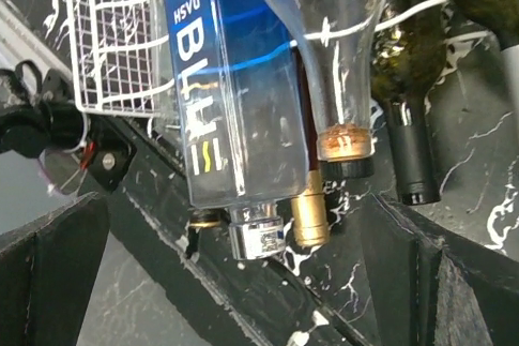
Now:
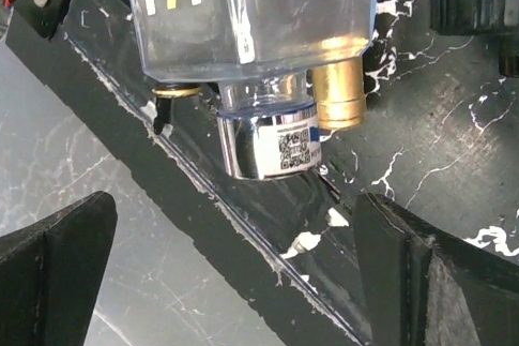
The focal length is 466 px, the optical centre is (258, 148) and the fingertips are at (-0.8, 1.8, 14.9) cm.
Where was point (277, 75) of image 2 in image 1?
[259, 202]
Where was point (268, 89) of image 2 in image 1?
[256, 212]
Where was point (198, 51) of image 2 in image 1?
[219, 193]
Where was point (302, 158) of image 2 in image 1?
[273, 246]
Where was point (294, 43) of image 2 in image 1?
[266, 186]
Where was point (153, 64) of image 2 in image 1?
[195, 199]
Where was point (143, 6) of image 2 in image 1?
[193, 170]
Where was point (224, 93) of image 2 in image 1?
[232, 214]
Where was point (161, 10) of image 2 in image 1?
[201, 172]
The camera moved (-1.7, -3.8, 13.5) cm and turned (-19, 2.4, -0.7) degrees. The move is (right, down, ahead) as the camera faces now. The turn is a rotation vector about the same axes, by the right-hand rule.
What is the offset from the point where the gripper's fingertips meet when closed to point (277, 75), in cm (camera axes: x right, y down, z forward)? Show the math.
In image 1: (259, 202)
Lens distortion: small
Without the rotation = (259, 202) rotated by (19, -2.4, 0.7) degrees = (239, 45)
Disparity in x = 239 - 277 = -38 px
Pixels from centre = 239 - 258 = -19 px
Depth = (focal length · move right - pixels from centre · move ahead) / disparity = (466 · (-1.7) - (-19) · 13.5) / (-38) = (-792.2 - (-256.5)) / (-38) = -535.7 / (-38) = 14.1 cm
Right of the camera = (x - centre x) · depth / focal length = (277 - 258) · 14.1 / 466 = 0.6 cm
Down from the camera = (y - centre y) · depth / focal length = (75 - 148) · 14.1 / 466 = -2.2 cm
Offset = (right, down, depth) - fingertips = (0.6, -2.2, 14.1) - (-0.8, 1.8, 14.9) = (1.4, -4.0, -0.8) cm
Would closing now pinch that exact spot? no
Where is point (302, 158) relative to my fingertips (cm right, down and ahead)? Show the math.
In image 1: (273, 246)
Lens distortion: small
Without the rotation = (273, 246) rotated by (19, -2.4, 0.7) degrees = (253, 90)
Disparity in y = 90 - 158 = -68 px
Pixels from centre = 90 - 148 = -58 px
Depth = (focal length · move down - pixels from centre · move ahead) / disparity = (466 · (-3.8) - (-58) · 13.5) / (-68) = (-1770.8 - (-783)) / (-68) = -987.8 / (-68) = 14.5 cm
Right of the camera = (x - centre x) · depth / focal length = (302 - 258) · 14.5 / 466 = 1.4 cm
Down from the camera = (y - centre y) · depth / focal length = (158 - 148) · 14.5 / 466 = 0.3 cm
Offset = (right, down, depth) - fingertips = (1.4, 0.3, 14.5) - (-0.8, 1.8, 14.9) = (2.2, -1.5, -0.4) cm
Would closing now pinch that exact spot? maybe
